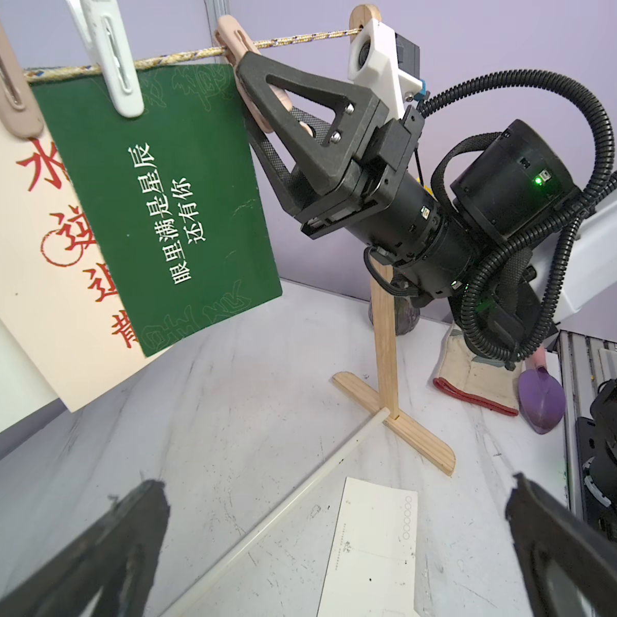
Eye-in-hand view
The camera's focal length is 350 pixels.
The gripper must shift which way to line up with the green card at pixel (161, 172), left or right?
Going by the photo, left.
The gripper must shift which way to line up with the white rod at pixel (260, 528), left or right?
Going by the photo, left.
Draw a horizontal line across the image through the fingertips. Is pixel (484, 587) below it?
Yes.
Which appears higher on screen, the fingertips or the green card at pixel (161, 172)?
The green card at pixel (161, 172) is higher in the photo.
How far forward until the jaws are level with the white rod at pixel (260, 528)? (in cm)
Roughly 18.4 cm.
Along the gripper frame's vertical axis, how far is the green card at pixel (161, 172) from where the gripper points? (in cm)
Go 6.1 cm up.
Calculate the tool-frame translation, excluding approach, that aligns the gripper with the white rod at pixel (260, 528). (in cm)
Move the gripper 9.6 cm left and 30.9 cm down.
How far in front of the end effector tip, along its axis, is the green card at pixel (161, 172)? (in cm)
The green card at pixel (161, 172): 14.9 cm.
